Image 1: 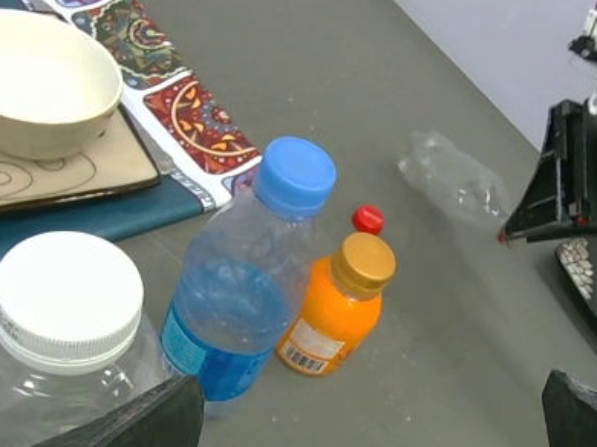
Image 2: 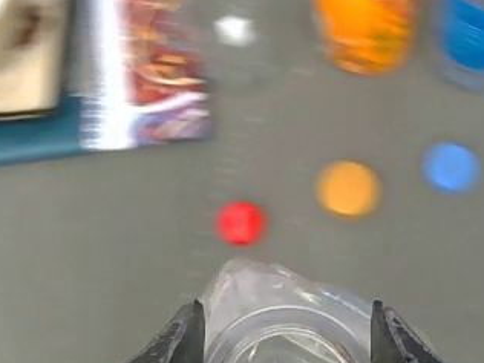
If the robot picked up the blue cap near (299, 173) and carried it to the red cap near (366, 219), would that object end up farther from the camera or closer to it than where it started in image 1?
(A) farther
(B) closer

A

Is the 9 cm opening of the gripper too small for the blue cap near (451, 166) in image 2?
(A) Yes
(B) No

B

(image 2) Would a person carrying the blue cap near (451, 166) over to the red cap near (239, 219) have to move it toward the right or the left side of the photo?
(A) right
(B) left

B

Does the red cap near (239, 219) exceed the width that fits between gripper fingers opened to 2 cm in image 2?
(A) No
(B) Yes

B

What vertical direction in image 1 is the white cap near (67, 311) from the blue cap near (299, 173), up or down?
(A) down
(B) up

A

